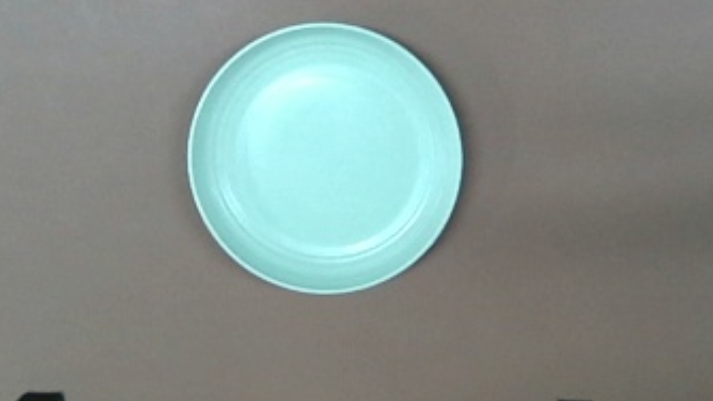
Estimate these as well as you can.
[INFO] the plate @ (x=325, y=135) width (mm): 199
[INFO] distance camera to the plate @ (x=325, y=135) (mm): 618
